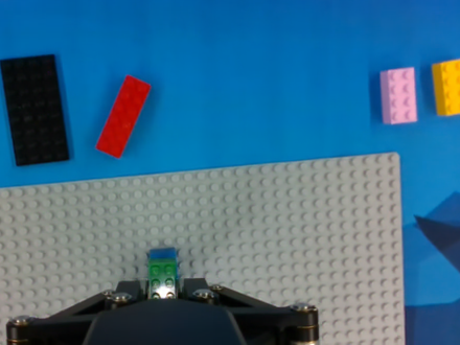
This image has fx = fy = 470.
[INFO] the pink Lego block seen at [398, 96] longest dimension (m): 0.033
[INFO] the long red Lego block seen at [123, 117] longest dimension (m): 0.047
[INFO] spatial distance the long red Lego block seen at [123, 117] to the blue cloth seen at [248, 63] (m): 0.082
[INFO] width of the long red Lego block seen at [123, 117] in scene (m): 0.015
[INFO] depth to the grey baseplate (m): 0.291
